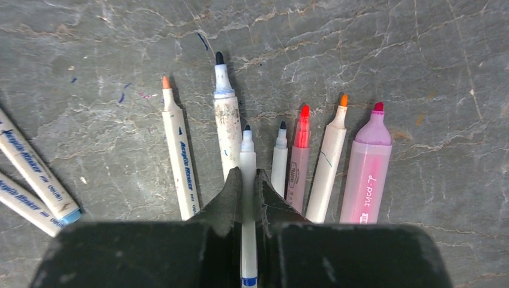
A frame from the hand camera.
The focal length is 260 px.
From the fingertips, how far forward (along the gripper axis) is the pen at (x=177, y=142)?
0.022 m
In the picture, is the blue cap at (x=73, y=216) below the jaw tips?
yes
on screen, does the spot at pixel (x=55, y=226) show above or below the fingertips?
below
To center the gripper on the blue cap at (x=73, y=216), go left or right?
left
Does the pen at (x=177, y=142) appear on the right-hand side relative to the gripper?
no
